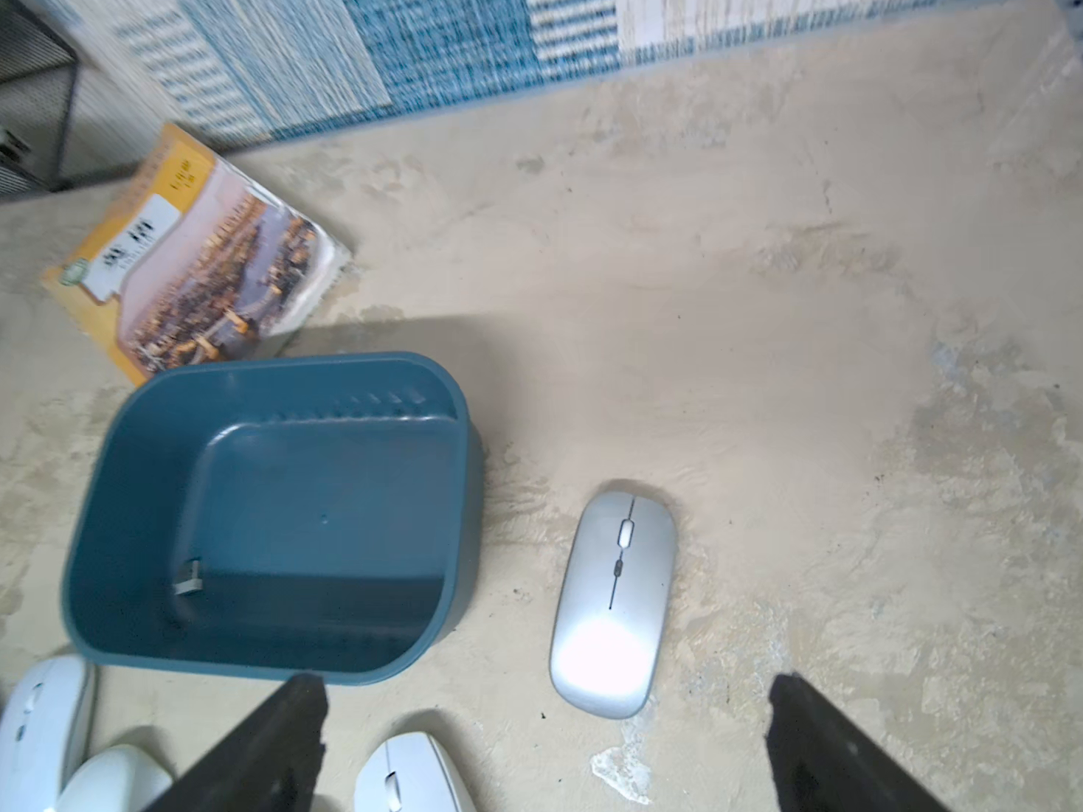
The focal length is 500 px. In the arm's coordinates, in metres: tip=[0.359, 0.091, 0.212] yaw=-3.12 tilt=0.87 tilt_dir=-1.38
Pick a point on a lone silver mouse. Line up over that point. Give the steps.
Lone silver mouse: at (611, 600)
Going straight down, the gripper lands at: (615, 668)
Gap right in the image ≈ 0.001 m
Gap up in the image ≈ 0.031 m
Image right, in the arm's axes = (cos(yaw), sin(yaw)) = (cos(-3.12), sin(-3.12)) = (-1.000, -0.022)
Image up, in the arm's axes = (-sin(yaw), cos(yaw)) = (0.022, -1.000)
Move = gap right × image right + gap up × image up = 0.001 × (-1.000, -0.022) + 0.031 × (0.022, -1.000) = (0.000, -0.031) m
New position = tip + move = (0.359, 0.091) + (0.000, -0.031) = (0.359, 0.060) m
Length of the move = √(0.000² + (-0.031)²) = 0.031 m
Lined up to begin with (within 0.02 m)? 0.031 ≥ 0.02, so no
